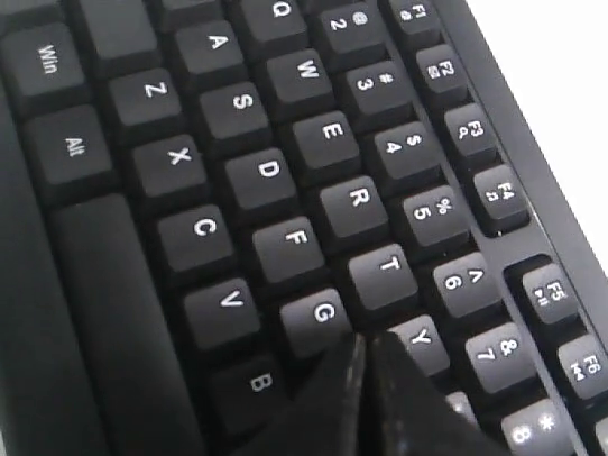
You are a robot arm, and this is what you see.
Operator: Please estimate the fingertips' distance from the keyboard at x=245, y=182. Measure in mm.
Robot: 59 mm.
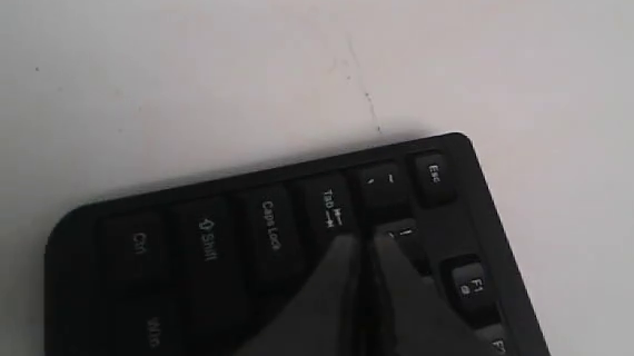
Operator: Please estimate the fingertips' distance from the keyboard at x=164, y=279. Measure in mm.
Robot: 66 mm.
